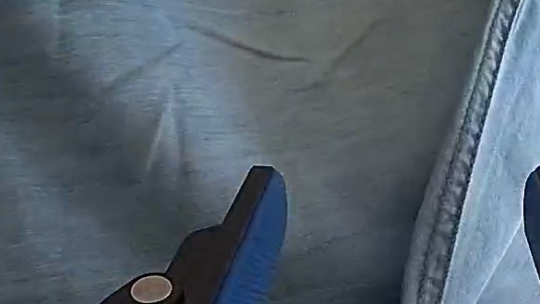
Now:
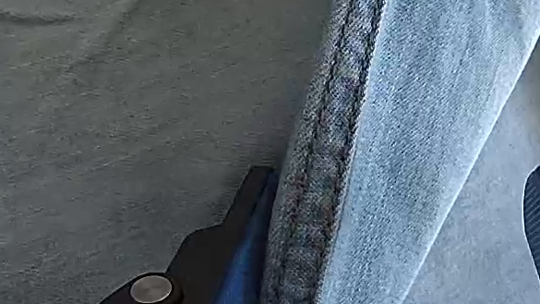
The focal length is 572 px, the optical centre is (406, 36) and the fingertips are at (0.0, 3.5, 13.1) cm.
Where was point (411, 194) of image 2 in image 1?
[516, 175]
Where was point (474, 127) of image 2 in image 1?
out of view
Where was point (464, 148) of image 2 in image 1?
out of view
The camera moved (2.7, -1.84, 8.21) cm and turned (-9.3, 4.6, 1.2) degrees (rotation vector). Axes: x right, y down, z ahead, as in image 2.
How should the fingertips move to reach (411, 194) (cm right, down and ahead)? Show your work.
Match in image 1: (516, 175)
Lens distortion: small
Without the rotation = (516, 175) rotated by (9.3, -4.6, -1.2) degrees = (469, 77)
Parallax in y = 77 - 194 = -117 px
Pixels from centre = 77 - 36 = 41 px
Depth = (focal length · move down - pixels from centre · move ahead) / parallax = (572 · (-1.84) - 41 · 8.21) / (-117) = (-1052.48 - 336.61) / (-117) = -1389.09 / (-117) = 11.9 cm
Right of the camera = (x - centre x) · depth / focal length = (411 - 406) · 11.9 / 572 = 0.1 cm
Down from the camera = (y - centre y) · depth / focal length = (194 - 36) · 11.9 / 572 = 3.3 cm
Offset = (right, down, depth) - fingertips = (0.1, 3.3, 11.9) - (0.0, 3.5, 13.1) = (0.1, -0.2, -1.2) cm
Would the fingertips close on that exact spot? yes
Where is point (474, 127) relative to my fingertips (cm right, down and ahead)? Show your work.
Match in image 1: out of view, so can't triangulate
Depth ≈ 12.3 cm
Right of the camera = (x - centre x) · depth / focal length = (474 - 406) · 12.3 / 572 = 1.5 cm
Down from the camera = (y - centre y) · depth / focal length = (127 - 36) · 12.3 / 572 = 2.0 cm
Offset = (right, down, depth) - fingertips = (1.5, 2.0, 12.3) - (0.0, 3.5, 13.1) = (1.5, -1.5, -0.8) cm
Would the fingertips close on that exact spot? maybe
